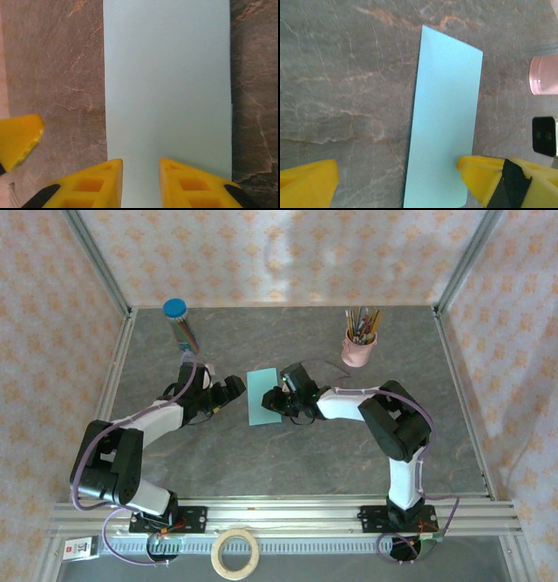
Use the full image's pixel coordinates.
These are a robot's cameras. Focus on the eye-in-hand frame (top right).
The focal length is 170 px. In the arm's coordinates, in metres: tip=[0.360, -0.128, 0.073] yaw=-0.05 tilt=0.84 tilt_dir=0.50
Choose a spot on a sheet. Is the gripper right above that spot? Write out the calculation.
Sheet: pixel (447, 108)
Spot straight below the gripper: (368, 145)
Offset right in the image ≈ 0.098 m
Offset up in the image ≈ 0.025 m
Image right, in the arm's axes = (cos(yaw), sin(yaw)) = (cos(-0.05), sin(-0.05)) = (0.999, -0.050)
Image up, in the arm's axes = (-sin(yaw), cos(yaw)) = (0.050, 0.999)
Move = offset right · image right + offset up · image up = 0.098 · (0.999, -0.050) + 0.025 · (0.050, 0.999) = (0.099, 0.020) m
Target = tip + move = (0.360, -0.128) + (0.099, 0.020) = (0.459, -0.108) m
Distance to move = √(0.099² + 0.020²) = 0.101 m
Lined up (within 0.02 m)? 0.101 ≥ 0.02, so no
